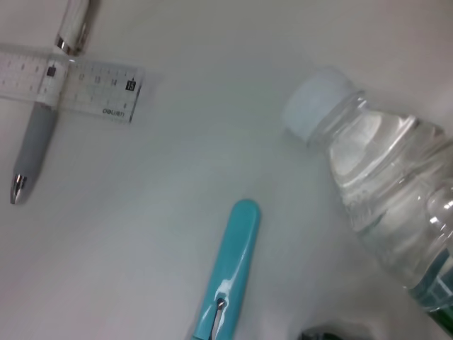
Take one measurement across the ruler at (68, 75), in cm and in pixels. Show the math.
Real size ≈ 3.0 cm
Endpoints: (62, 111), (72, 57)
Size in pixels = √((72 − 62)² + (111 − 57)²) = 55 px
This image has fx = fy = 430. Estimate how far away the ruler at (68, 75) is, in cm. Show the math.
Distance = focal length × real size ÷ size in pixels = 430 × 3.0 ÷ 55 = 23.5 cm
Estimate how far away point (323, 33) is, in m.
0.218
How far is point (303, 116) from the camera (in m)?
0.175
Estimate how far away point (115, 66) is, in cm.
21.9
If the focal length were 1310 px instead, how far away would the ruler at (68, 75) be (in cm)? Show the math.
Distance = focal length × real size ÷ size in pixels = 1310 × 3.0 ÷ 55 = 71.5 cm
